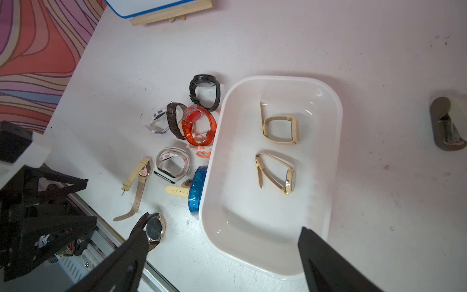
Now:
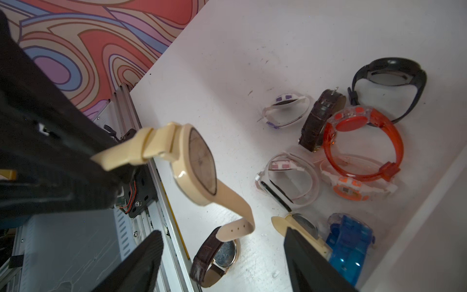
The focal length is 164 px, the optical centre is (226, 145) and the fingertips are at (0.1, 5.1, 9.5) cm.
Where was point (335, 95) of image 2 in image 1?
[173, 105]
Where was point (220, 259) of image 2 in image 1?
[154, 235]
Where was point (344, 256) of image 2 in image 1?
[195, 188]
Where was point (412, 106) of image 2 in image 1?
[218, 97]
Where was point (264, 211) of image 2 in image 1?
[161, 187]
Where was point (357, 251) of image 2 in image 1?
[201, 181]
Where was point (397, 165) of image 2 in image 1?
[213, 130]
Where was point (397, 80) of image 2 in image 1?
[208, 84]
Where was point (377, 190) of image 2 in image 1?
[211, 146]
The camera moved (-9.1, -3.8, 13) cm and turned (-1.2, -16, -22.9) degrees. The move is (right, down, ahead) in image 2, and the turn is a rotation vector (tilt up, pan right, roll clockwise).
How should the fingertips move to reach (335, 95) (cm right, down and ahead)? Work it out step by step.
Match in image 1: (173, 105)
Lens distortion: small
Corrected for the turn = (173, 105) rotated by (1.2, 16, 22.9) degrees = (239, 95)
Disparity in x = 239 - 335 = -96 px
Pixels from centre = 239 - 226 = 13 px
Depth = (focal length × move right - pixels from centre × move ahead) / disparity = (164 × (-9.1) - 13 × 13) / (-96) = (-1492.4 - 169) / (-96) = -1661.4 / (-96) = 17.3 cm
Right of the camera ≈ 11.6 cm
Down from the camera ≈ -5.0 cm
From the fingertips = (right, down, depth) - fingertips = (11.6, -5.0, 17.3) - (0.1, 5.1, 9.5) = (11.5, -10.1, 7.8) cm
Between the fingers? no
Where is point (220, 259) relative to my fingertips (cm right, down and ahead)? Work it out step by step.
Match in image 1: (154, 235)
Lens distortion: small
Corrected for the turn = (154, 235) rotated by (1.2, 16, 22.9) degrees = (178, 199)
Disparity in y = 199 - 259 = -60 px
Pixels from centre = 199 - 145 = 54 px
Depth = (focal length × move down - pixels from centre × move ahead) / disparity = (164 × (-3.8) - 54 × 13) / (-60) = (-623.2 - 702) / (-60) = -1325.2 / (-60) = 22.1 cm
Right of the camera ≈ -0.7 cm
Down from the camera ≈ 14.4 cm
From the fingertips = (right, down, depth) - fingertips = (-0.7, 14.4, 22.1) - (0.1, 5.1, 9.5) = (-0.8, 9.3, 12.6) cm
Between the fingers? no
